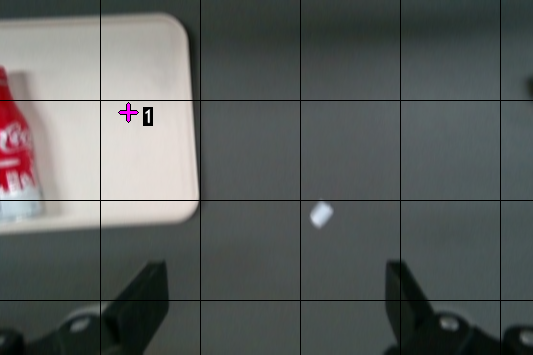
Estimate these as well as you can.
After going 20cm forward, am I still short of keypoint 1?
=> Yes
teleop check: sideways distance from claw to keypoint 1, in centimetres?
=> left: 21.3
